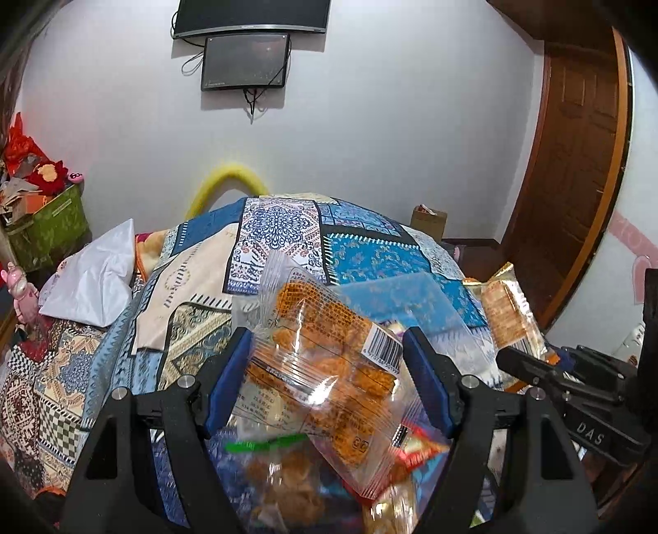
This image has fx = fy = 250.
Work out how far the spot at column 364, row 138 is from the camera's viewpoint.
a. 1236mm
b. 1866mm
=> a
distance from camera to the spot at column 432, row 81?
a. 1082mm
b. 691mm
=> a
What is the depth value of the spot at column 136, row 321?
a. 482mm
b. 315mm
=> b
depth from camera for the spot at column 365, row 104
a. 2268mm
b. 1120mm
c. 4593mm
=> b
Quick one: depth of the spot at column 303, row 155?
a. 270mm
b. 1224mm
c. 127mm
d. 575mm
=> b
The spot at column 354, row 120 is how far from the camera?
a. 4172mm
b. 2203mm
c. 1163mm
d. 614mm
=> c
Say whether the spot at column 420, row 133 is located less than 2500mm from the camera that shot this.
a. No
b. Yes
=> b
